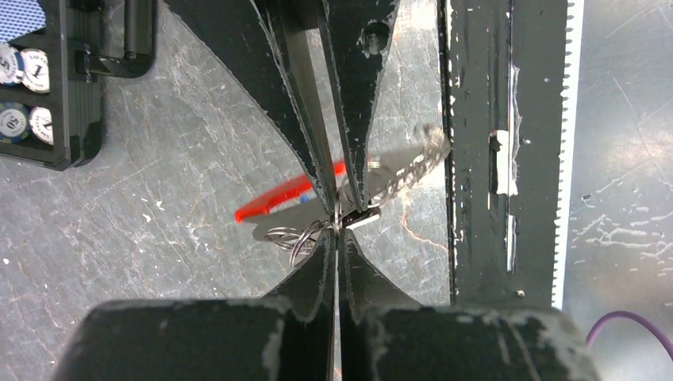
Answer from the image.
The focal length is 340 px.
Q1. Does the spot at (x=578, y=311) lie beyond 17 cm of the camera? (Y/N)
A1. Y

Q2. How far from the camera would you say the spot at (x=471, y=110) is, in cm? Tell me briefly.
A2. Depth: 36 cm.

Q3. hey which is further back, the spot at (x=350, y=161) or the spot at (x=628, y=54)
Tell me briefly.
A3. Looks like the spot at (x=628, y=54).

Q4. Give the depth of the spot at (x=154, y=117) relative to the camera. Answer in cm. Tell me briefly.
A4. The camera is 37 cm from the spot at (x=154, y=117).

Q5. what is distance of the spot at (x=119, y=110) to the camera
Answer in cm. Tell me briefly.
A5. The spot at (x=119, y=110) sits about 37 cm away.

Q6. Tell me if the spot at (x=193, y=147) is nearer to the camera than 80 cm. (Y/N)
A6. Y

Q7. The spot at (x=119, y=110) from the spot at (x=578, y=311), distance, in cm? Tell me briefly.
A7. Looks like 58 cm.

